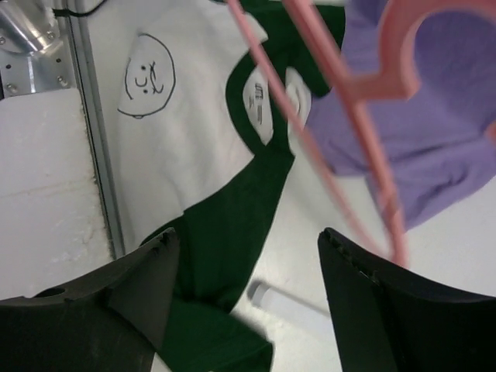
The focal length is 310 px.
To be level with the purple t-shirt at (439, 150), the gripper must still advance twenty-seven centimetres.
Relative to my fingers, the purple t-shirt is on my right.
